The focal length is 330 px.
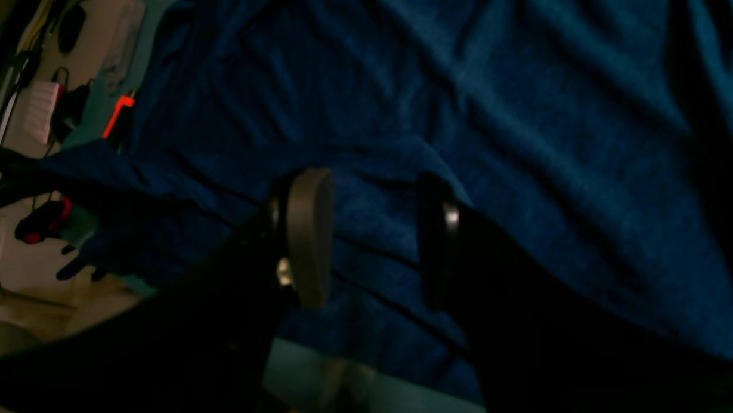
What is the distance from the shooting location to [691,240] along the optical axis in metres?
0.127

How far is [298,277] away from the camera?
0.293 feet

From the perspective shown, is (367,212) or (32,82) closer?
(367,212)

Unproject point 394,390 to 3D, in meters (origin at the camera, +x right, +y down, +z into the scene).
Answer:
(0.016, 0.102, 0.182)

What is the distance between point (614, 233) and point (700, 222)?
2.9cm

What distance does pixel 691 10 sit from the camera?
14.0cm

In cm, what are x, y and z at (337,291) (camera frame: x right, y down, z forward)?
(-1.8, 5.5, 21.1)

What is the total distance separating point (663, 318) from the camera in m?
0.128

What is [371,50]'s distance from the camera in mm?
241

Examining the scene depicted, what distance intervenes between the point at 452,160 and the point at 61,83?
2.559ft

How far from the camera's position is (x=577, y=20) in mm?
168

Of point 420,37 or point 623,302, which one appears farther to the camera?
point 420,37

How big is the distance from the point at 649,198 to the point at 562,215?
3.3 centimetres

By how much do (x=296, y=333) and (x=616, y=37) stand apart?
0.250 meters

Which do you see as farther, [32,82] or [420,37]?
[32,82]

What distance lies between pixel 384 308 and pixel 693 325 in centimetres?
13.5

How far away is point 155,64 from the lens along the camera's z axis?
16.81 inches

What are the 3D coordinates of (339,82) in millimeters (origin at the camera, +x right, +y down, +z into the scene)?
(-21, -96, 252)

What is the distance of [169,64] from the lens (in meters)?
0.416

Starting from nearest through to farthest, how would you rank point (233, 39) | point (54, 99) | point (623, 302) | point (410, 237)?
1. point (623, 302)
2. point (410, 237)
3. point (233, 39)
4. point (54, 99)

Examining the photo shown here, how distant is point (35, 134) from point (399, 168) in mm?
770

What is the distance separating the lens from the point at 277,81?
11.33 inches

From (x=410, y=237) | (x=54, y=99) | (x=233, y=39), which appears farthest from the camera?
(x=54, y=99)
